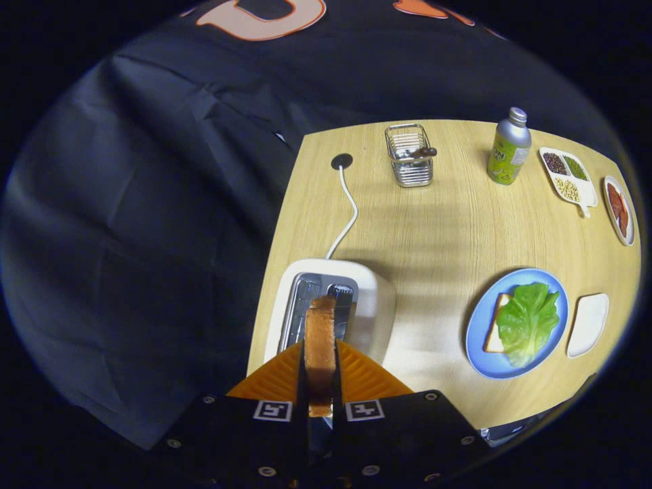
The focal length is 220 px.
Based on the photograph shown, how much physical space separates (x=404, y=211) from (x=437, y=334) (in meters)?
0.266

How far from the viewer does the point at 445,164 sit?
40.1cm

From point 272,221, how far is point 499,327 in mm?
876

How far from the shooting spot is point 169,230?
1.808ft

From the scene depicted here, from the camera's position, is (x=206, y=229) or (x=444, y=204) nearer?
(x=444, y=204)

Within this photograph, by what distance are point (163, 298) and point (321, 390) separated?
63.6 cm

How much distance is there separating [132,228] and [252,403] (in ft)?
2.127

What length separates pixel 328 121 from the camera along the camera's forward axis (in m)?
0.755

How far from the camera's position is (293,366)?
0.103 m

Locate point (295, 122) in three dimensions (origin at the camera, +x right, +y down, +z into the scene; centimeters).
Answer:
(-12.2, -57.5, 78.1)

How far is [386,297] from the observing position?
263 millimetres

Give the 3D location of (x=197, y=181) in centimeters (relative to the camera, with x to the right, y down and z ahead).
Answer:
(-43.3, -25.1, 64.3)

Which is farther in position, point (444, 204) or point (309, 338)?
point (444, 204)

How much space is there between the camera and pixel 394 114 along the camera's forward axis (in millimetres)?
594

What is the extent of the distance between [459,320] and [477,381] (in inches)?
5.50

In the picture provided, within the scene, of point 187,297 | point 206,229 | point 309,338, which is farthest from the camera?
point 206,229

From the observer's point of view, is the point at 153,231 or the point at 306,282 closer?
the point at 306,282

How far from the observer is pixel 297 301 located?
26.7 centimetres

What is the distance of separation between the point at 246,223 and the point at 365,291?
74.6 cm

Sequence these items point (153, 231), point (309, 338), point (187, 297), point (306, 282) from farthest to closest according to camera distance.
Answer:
point (187, 297)
point (153, 231)
point (306, 282)
point (309, 338)

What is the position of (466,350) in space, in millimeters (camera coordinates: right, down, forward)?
(215, 180, 250)

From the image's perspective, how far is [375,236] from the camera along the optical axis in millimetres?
423

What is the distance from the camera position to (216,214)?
712 millimetres
